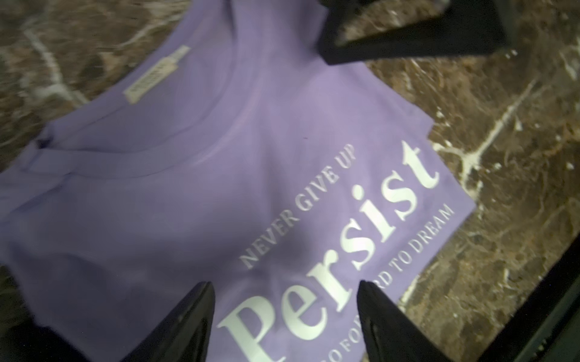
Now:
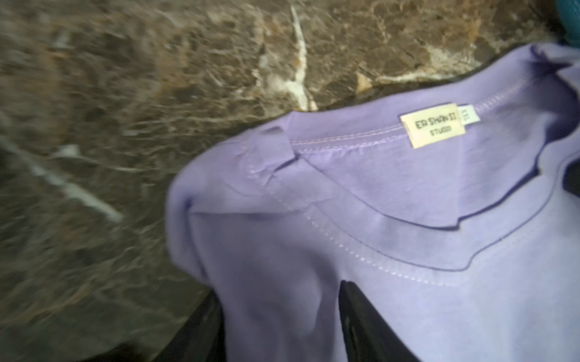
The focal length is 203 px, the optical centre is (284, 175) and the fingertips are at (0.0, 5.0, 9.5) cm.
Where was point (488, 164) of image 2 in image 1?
[205, 72]
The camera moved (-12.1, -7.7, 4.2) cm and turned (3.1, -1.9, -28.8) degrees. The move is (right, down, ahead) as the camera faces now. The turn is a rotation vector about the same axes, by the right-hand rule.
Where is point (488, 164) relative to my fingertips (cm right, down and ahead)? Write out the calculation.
Match in image 1: (205, 72)
Lens distortion: small
Corrected for the turn = (205, 72) rotated by (-3.1, 1.9, 28.8) degrees = (269, 63)
Shift in x = 269 - 488 = -219 px
Pixels from centre = 269 - 284 = -15 px
Depth = (focal length * move right - pixels from centre * move ahead) / shift = (203 * (-12.1) - (-15) * 4.2) / (-219) = (-2456.3 - (-63)) / (-219) = -2393.3 / (-219) = 10.9 cm
Right of the camera = (x - centre x) * depth / focal length = (488 - 284) * 10.9 / 203 = 11.0 cm
Down from the camera = (y - centre y) * depth / focal length = (164 - 175) * 10.9 / 203 = -0.6 cm
From the fingertips = (right, down, depth) - fingertips = (11.0, -0.6, 10.9) - (0.0, 5.0, 9.5) = (11.0, -5.6, 1.4) cm
If I closed now, would that point be between the fingertips? no
